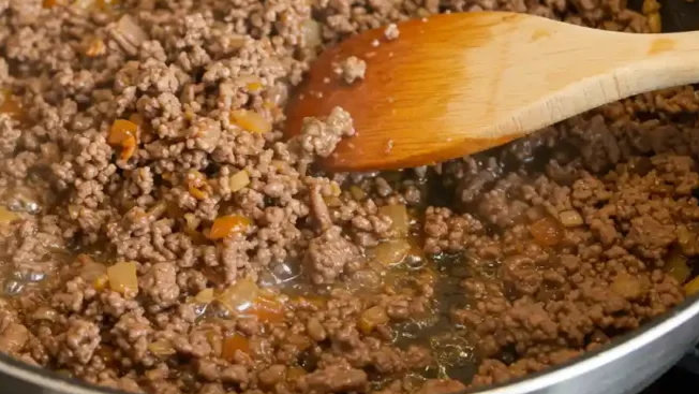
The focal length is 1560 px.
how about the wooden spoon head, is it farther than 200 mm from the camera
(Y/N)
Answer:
Y
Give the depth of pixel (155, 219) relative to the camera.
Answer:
381 mm
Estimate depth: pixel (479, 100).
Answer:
383 mm
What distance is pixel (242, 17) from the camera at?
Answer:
418 mm
